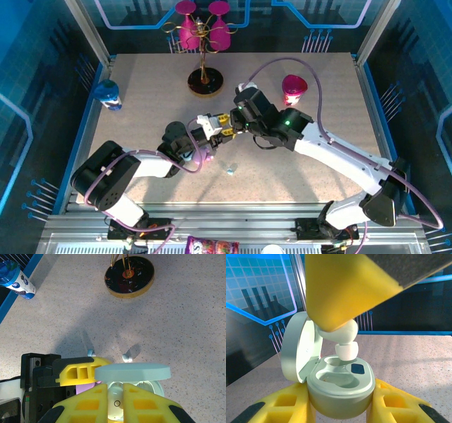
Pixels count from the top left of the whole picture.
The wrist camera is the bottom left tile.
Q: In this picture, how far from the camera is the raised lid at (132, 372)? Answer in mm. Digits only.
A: 91
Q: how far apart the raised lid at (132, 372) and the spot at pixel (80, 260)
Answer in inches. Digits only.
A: 22.7
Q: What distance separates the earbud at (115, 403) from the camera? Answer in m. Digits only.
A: 0.101
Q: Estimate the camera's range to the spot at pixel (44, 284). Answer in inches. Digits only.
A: 21.1
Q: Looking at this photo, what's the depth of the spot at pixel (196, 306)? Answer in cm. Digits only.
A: 35.8
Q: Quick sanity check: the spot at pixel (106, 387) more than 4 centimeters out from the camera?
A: Yes.
